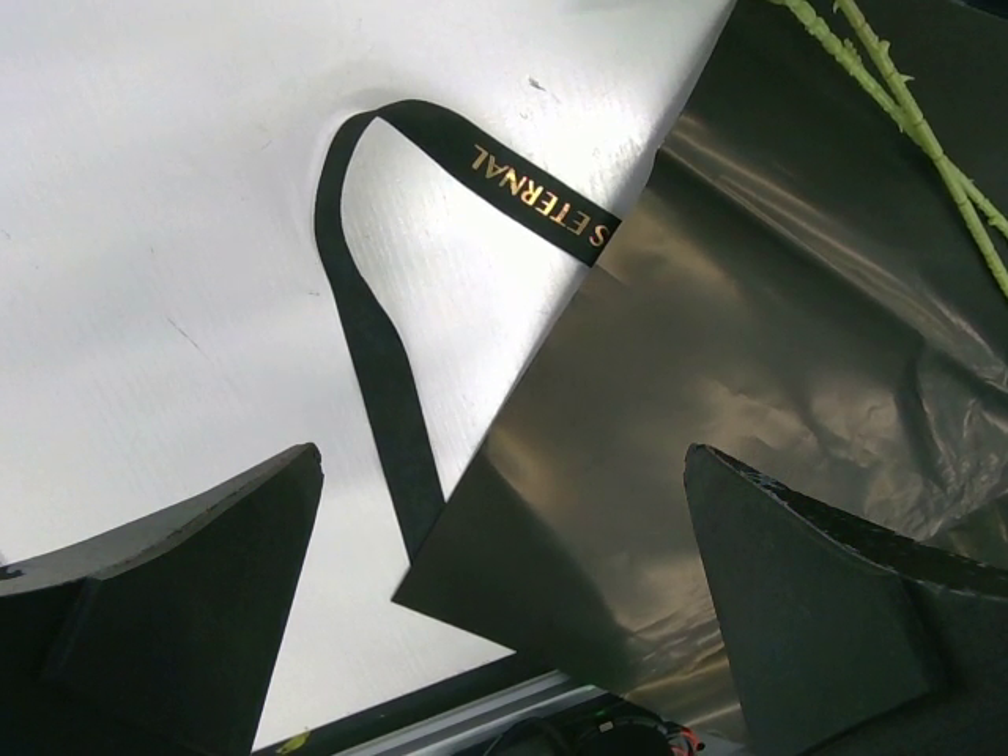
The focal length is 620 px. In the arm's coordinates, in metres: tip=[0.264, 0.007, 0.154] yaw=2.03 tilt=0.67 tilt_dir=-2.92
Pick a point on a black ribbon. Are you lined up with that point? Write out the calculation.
Black ribbon: at (484, 166)
Going straight down, the gripper lands at: (448, 353)
Offset right in the image: about 0.016 m
Offset up in the image: about 0.081 m
Image right, in the arm's axes = (cos(yaw), sin(yaw)) = (cos(2.03), sin(2.03)) = (-0.443, 0.896)
Image up, in the arm's axes = (-sin(yaw), cos(yaw)) = (-0.896, -0.443)
Move = offset right * image right + offset up * image up = 0.016 * (-0.443, 0.896) + 0.081 * (-0.896, -0.443) = (-0.080, -0.022) m
New position = tip + move = (0.264, 0.007) + (-0.080, -0.022) = (0.184, -0.015) m
Length of the move = sqrt((-0.080)^2 + (-0.022)^2) = 0.083 m
Lined up (within 0.02 m)? 0.083 >= 0.02, so no
